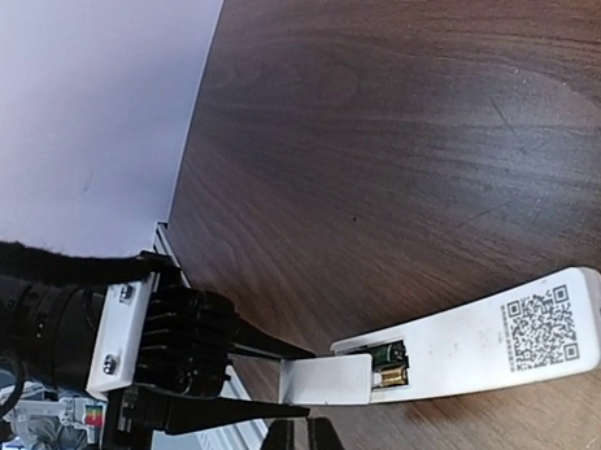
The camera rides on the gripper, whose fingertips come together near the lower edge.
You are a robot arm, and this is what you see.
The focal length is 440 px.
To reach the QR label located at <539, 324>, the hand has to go right.
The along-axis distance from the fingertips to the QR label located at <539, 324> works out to 4 cm.
